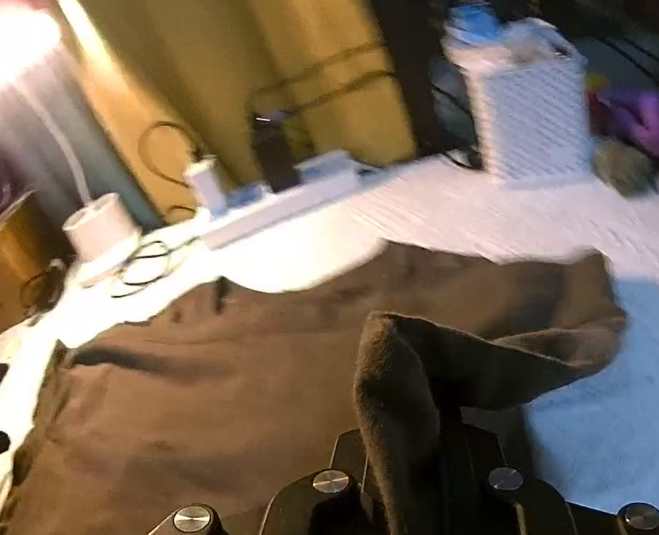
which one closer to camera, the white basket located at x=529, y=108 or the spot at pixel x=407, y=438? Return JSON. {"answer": "spot at pixel x=407, y=438"}
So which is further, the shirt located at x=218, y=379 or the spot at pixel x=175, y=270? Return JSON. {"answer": "spot at pixel x=175, y=270"}
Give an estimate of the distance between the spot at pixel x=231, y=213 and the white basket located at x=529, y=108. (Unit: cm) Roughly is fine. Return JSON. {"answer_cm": 32}
